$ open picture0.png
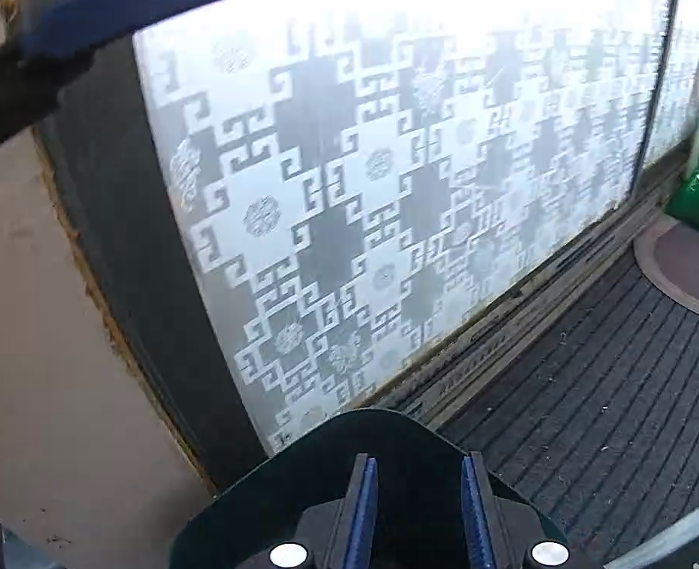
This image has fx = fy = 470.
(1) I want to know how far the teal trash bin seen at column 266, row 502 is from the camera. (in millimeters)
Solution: 325 millimeters from the camera.
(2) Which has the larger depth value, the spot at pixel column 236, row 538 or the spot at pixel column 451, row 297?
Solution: The spot at pixel column 451, row 297, I'd say.
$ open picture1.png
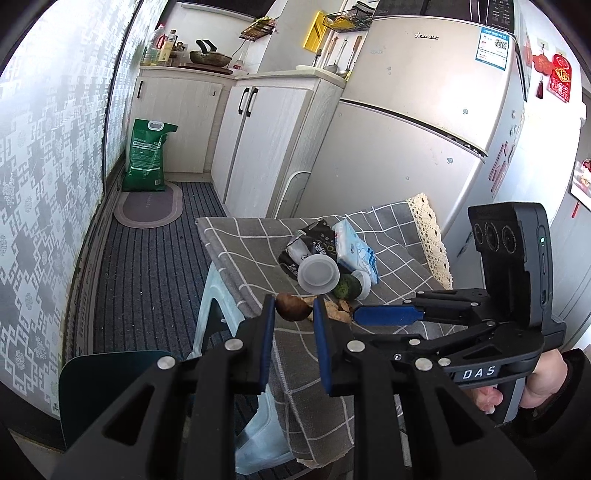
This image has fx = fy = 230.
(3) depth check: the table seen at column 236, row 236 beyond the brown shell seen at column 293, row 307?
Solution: Yes.
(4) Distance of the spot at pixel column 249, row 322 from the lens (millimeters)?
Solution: About 97 millimeters.
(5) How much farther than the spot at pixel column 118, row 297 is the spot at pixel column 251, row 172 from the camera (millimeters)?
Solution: It's 264 millimeters deeper.
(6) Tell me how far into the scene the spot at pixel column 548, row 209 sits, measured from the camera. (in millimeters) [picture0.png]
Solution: Close to 624 millimeters.
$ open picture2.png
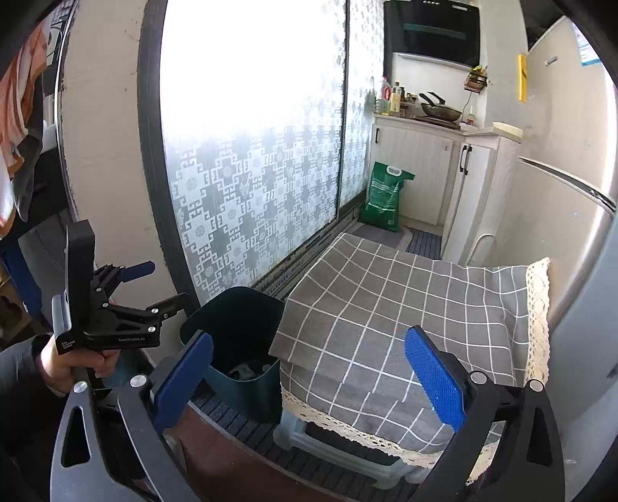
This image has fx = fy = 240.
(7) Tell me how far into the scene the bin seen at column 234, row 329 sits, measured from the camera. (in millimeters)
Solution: Approximately 602 millimeters.
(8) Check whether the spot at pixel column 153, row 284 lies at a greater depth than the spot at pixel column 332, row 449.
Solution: Yes.
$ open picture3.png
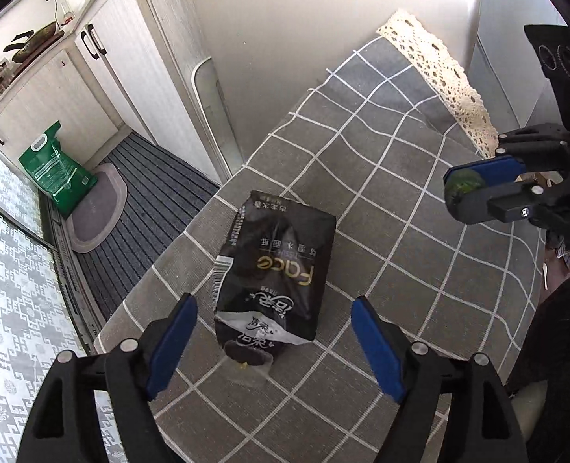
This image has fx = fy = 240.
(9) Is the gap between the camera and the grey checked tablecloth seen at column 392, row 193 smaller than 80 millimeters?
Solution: No.
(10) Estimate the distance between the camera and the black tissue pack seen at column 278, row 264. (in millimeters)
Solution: It's about 117 millimeters away.
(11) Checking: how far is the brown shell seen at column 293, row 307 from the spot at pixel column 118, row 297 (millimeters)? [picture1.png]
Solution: roughly 716 millimeters
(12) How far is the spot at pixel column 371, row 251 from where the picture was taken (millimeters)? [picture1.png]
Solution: Maybe 285 millimeters.
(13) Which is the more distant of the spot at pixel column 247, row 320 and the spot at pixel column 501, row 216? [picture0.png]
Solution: Farther: the spot at pixel column 501, row 216
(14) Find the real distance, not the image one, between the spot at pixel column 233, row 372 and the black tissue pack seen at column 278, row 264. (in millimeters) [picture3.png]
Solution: I'd say 65 millimeters.
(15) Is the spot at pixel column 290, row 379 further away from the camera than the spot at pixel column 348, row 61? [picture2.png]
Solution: No.
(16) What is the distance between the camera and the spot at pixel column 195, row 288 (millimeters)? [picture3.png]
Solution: I'd say 133 millimeters.
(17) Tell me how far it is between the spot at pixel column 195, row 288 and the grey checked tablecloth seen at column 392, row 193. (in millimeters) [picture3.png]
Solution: Approximately 147 millimeters.
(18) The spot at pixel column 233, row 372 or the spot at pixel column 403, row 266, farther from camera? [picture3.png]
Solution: The spot at pixel column 403, row 266 is further away.
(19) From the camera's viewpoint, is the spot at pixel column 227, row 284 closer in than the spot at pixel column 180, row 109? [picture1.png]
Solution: Yes.
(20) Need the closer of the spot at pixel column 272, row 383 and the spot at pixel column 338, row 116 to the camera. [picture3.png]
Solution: The spot at pixel column 272, row 383 is the nearer one.
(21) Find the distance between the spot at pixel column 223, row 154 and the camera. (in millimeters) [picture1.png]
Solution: 1118 millimeters from the camera.
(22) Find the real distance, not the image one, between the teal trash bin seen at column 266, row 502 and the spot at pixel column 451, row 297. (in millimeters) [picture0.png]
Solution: 329 millimeters or so.
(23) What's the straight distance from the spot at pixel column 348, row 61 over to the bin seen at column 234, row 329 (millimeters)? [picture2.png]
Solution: 1223 millimeters
